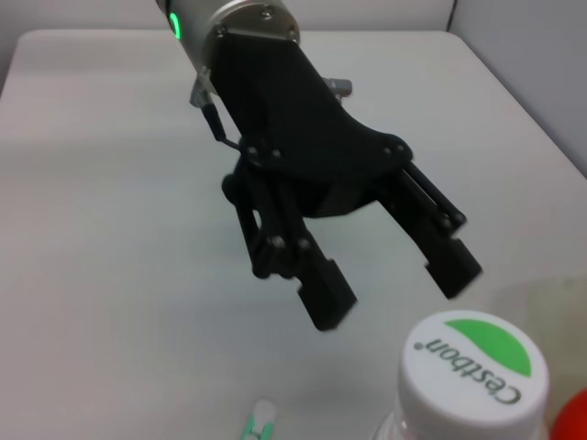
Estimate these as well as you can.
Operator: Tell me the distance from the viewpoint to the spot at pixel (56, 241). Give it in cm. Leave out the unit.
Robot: 44.9
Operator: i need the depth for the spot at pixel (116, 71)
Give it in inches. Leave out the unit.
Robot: 25.4
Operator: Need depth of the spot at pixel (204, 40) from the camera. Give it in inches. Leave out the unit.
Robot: 11.1
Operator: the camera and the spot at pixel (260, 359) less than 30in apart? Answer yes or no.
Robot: Yes.
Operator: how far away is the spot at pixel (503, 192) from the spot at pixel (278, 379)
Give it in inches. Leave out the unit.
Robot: 12.3
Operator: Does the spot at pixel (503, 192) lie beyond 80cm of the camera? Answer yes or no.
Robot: No.
